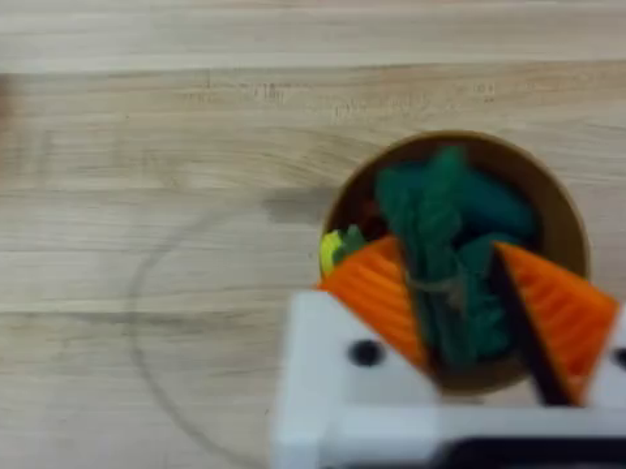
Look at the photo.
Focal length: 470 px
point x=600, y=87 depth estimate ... 337 millimetres.
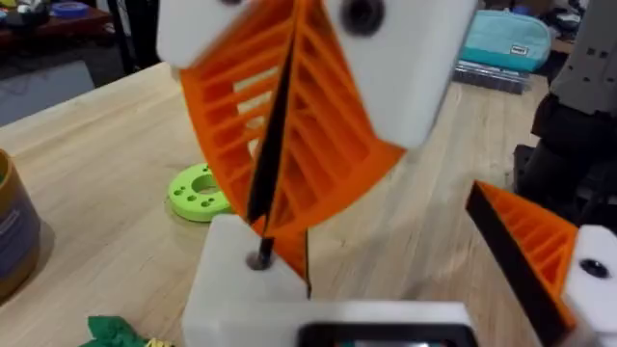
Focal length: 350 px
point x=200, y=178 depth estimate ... 420 millimetres.
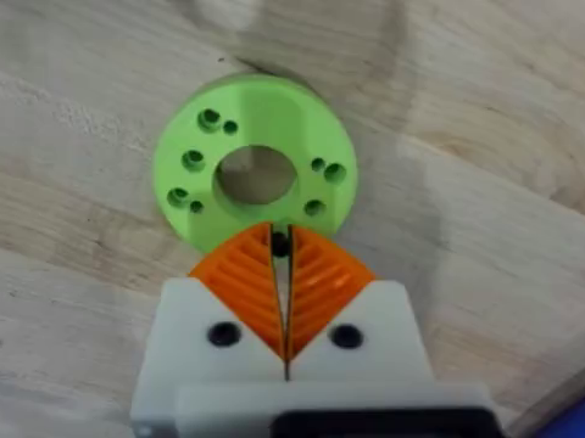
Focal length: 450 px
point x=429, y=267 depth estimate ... 250 millimetres.
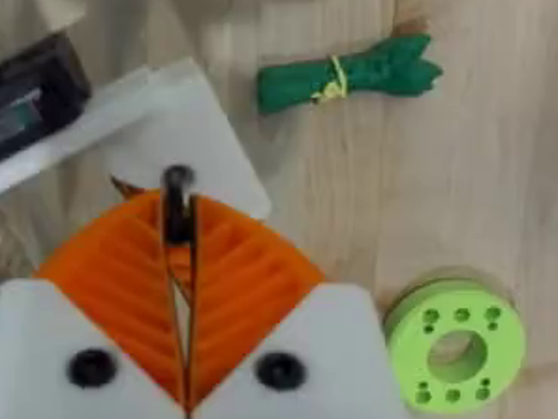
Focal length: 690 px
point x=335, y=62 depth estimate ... 380 millimetres.
